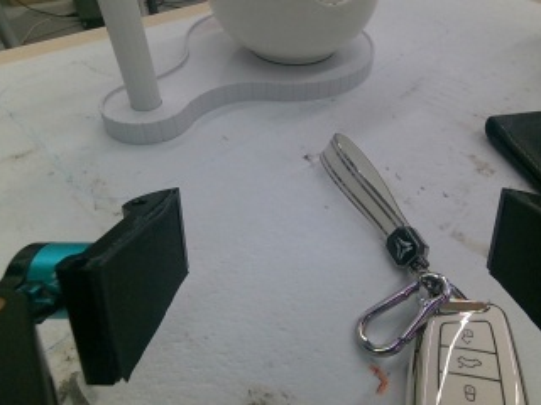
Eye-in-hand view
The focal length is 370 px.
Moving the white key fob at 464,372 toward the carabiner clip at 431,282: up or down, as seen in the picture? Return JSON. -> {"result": "up"}
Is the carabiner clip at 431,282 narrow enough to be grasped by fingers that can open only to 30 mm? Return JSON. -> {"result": true}
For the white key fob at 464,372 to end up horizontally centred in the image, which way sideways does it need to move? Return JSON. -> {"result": "left"}
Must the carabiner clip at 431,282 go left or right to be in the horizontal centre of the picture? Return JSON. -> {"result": "left"}
